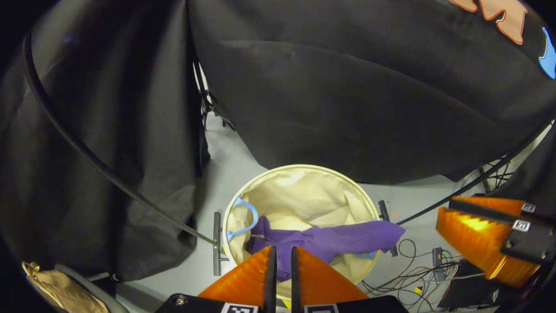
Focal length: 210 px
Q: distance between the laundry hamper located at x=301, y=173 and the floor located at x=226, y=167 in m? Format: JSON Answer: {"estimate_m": 0.469}
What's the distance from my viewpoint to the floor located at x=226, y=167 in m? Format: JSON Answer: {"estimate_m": 0.871}
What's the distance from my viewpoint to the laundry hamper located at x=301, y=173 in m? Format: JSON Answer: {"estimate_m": 0.494}
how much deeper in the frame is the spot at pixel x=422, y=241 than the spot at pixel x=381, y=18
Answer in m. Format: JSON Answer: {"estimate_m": 0.329}
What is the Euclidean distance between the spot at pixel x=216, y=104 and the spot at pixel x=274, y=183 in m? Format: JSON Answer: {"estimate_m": 0.406}
